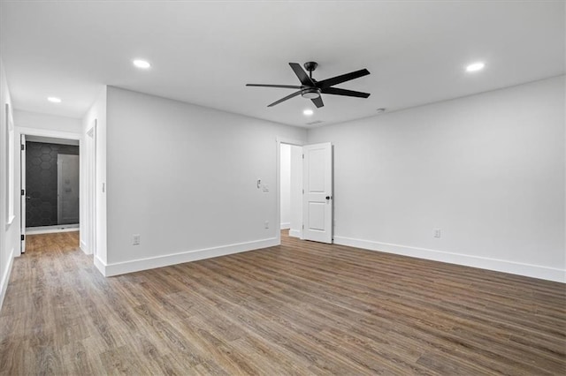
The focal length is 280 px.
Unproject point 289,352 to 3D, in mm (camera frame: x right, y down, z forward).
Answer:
(49, 1217, 2098)

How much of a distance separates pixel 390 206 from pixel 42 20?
5.31 m

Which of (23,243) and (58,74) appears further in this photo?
(23,243)

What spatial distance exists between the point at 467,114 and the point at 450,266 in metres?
2.37

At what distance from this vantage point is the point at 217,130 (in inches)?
203

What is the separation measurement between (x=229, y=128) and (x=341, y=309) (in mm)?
3757

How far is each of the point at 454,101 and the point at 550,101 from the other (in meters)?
1.15

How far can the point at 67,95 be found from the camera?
14.4 ft

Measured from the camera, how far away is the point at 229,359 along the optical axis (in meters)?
2.01

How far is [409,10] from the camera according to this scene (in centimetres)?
227

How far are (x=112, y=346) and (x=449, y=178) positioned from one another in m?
4.89

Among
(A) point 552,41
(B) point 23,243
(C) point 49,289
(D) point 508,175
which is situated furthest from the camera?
(B) point 23,243

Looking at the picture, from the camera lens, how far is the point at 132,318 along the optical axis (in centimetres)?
265

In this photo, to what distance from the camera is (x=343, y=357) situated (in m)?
2.03

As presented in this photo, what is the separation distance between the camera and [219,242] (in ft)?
16.8

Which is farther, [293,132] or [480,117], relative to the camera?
[293,132]

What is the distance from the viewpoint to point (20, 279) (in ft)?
12.3

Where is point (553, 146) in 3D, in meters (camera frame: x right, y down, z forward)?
(3.53, -0.55, 3.72)

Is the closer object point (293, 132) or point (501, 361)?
point (501, 361)

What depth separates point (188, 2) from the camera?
7.13ft

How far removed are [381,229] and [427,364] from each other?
144 inches

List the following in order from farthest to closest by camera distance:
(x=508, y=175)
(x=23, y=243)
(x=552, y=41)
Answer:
1. (x=23, y=243)
2. (x=508, y=175)
3. (x=552, y=41)

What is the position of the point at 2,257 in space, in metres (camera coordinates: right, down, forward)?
(-3.02, 0.75, 3.06)
